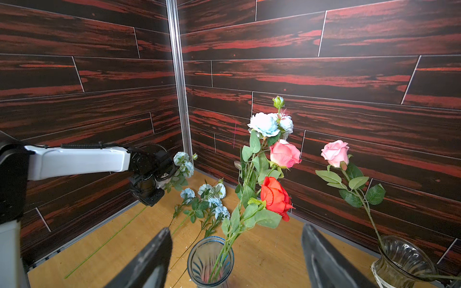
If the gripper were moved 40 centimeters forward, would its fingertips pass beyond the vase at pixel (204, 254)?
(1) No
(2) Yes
2
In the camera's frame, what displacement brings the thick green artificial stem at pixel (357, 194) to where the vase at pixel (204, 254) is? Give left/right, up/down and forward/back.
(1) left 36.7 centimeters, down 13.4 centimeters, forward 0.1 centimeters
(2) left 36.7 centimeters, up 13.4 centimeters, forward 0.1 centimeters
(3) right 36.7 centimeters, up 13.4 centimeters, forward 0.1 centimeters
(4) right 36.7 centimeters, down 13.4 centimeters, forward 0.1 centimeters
1
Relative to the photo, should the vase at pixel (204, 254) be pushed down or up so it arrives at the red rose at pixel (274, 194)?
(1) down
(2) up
2
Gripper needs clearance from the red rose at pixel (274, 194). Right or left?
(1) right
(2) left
2
